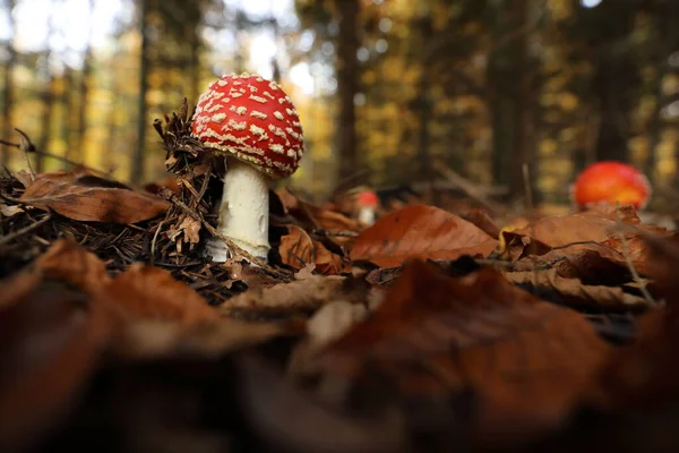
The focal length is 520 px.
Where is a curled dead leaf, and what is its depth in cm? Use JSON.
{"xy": [474, 350], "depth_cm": 14.9}
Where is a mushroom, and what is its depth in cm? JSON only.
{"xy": [248, 153], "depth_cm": 27.5}
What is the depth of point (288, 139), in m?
0.286
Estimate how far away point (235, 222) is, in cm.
29.2
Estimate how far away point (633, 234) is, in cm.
27.2
